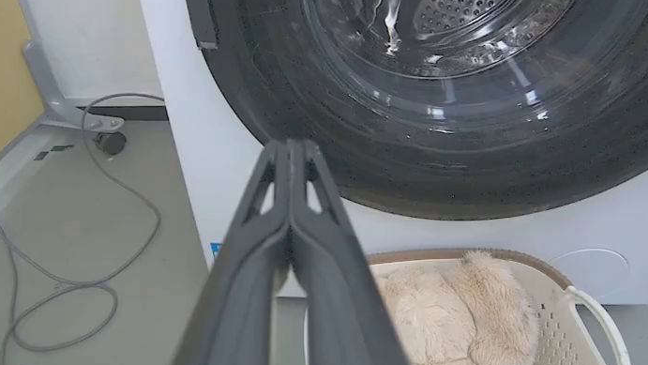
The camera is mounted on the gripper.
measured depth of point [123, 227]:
86.7 cm
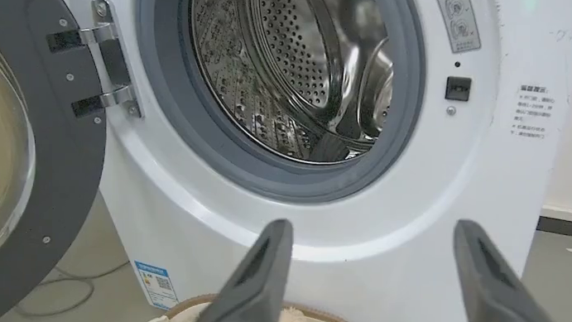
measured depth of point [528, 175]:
35.1 cm
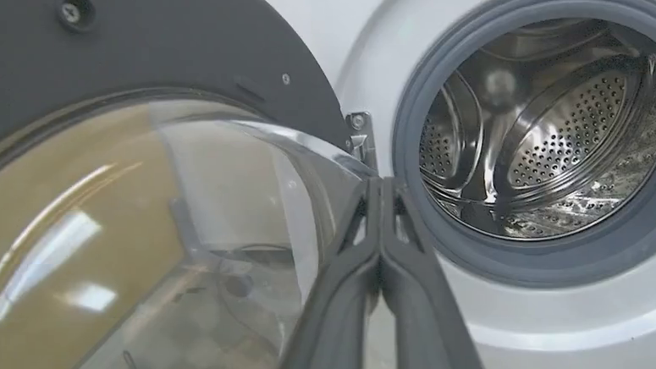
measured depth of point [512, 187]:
81.2 cm
